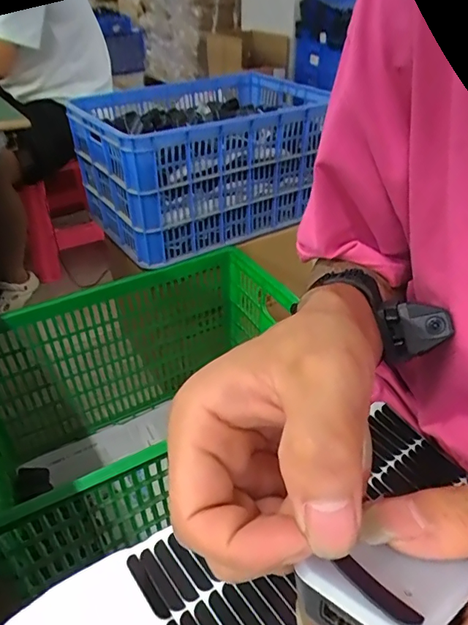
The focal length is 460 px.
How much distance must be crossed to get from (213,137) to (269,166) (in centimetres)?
18.0

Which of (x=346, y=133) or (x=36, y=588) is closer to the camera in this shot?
(x=346, y=133)

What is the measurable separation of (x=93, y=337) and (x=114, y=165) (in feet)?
1.234

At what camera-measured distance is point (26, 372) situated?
3.258ft

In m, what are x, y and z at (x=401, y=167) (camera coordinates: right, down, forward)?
(0.108, -0.094, 0.295)

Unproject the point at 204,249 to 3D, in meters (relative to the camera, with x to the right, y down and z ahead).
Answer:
(-0.070, -0.149, 1.075)

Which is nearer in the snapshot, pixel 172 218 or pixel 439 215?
pixel 439 215

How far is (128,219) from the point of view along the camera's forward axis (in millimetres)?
1012

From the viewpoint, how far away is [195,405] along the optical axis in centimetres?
16.4

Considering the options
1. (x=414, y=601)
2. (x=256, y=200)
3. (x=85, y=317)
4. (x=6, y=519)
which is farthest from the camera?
(x=256, y=200)

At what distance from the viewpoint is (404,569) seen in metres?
0.144

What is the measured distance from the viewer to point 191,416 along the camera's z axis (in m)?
0.161

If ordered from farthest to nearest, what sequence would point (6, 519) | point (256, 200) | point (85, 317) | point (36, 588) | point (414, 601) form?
point (256, 200) → point (85, 317) → point (36, 588) → point (6, 519) → point (414, 601)

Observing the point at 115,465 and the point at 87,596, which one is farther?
the point at 115,465

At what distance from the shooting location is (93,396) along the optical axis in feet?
3.676

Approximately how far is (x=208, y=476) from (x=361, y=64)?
258mm

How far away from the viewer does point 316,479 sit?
13.4cm

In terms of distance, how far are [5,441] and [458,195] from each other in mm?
1084

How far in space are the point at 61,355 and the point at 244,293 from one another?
451 mm

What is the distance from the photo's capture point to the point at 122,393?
1.161 metres

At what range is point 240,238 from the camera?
1.126 m

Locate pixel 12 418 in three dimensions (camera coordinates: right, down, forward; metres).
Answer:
(-0.502, 0.241, 1.035)

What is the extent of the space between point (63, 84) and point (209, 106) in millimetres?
569
